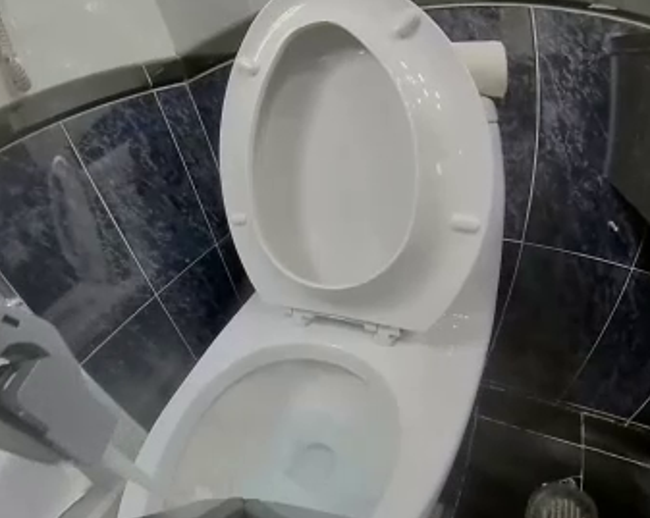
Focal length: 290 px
Distance of the bowl seen at column 301, row 432 from the lens? Tell me briefly. Answer: 47.5 cm, roughly.
The surface at column 54, row 104 — depth? Tell me briefly. Answer: 37.3 cm or so.
Report the depth value at the surface at column 22, row 122. Tell me briefly. Answer: About 32.3 cm.
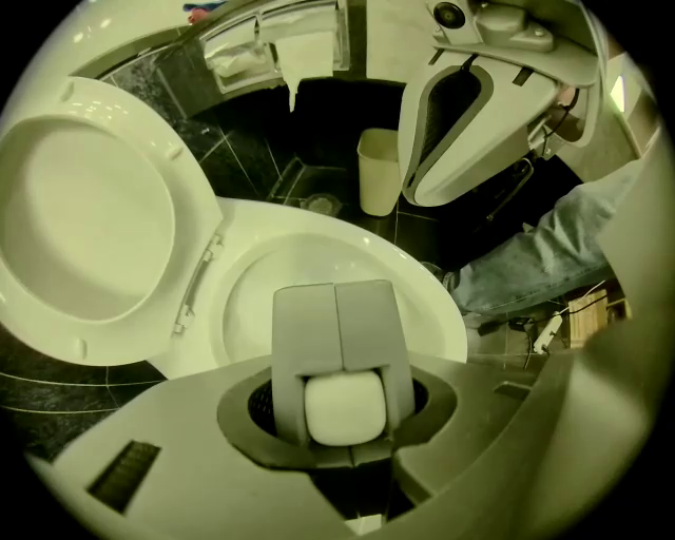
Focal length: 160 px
Distance of the surface at column 345, row 203 from the lens? Tell me briefly. Answer: 80.7 cm, roughly.
The surface at column 479, row 267 — depth? Tell me briefly. Answer: 43.0 cm or so.
Report the depth value at the surface at column 370, row 227. Tell me briefly. Answer: About 73.3 cm.
